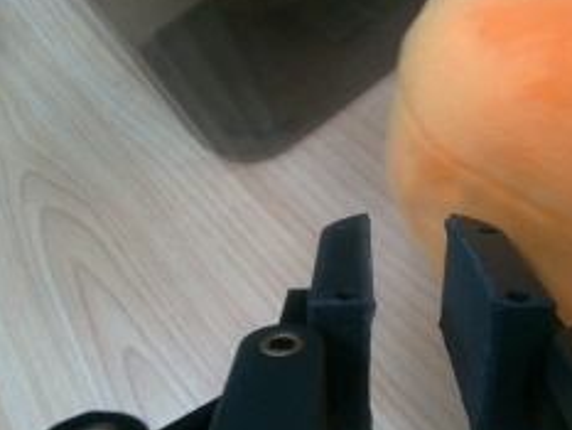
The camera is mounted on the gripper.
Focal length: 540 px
Depth of pixel column 325, row 168 from the viewer? (Unit: cm) Roughly is fine.
about 22 cm
How far is pixel column 67, row 325 from me, looking through this camera? (Unit: cm) Roughly is fine.
about 21 cm
in the picture how much farther away pixel column 455, row 143 is than pixel column 313, row 364
(Unit: cm) Roughly is fine.
about 3 cm
Seen from the camera, which is farther off, pixel column 231, row 411 or pixel column 487, row 94?
pixel column 487, row 94
Find the depth of pixel column 349, row 423. (Unit: cm) Roughly is fine.
about 8 cm
Pixel column 455, row 143 to pixel column 487, row 94, how far? (Unit: cm) Roughly is fine.
about 2 cm
Q: distance between pixel column 67, row 325 and pixel column 313, row 364? (Unit: cm) Roughly is fine.
about 17 cm
